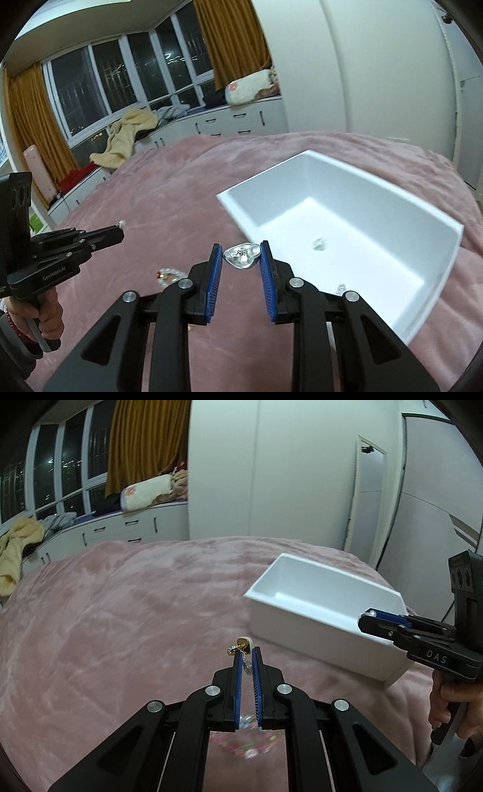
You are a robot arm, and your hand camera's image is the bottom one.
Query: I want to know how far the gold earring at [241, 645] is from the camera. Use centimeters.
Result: 12.5 centimeters
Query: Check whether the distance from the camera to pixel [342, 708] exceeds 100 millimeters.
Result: No
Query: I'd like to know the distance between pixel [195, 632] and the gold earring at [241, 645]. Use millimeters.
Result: 216 millimeters
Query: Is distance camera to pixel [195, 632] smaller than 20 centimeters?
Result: No
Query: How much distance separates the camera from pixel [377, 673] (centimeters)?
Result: 24.2 centimeters
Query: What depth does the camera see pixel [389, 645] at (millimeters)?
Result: 194 millimeters
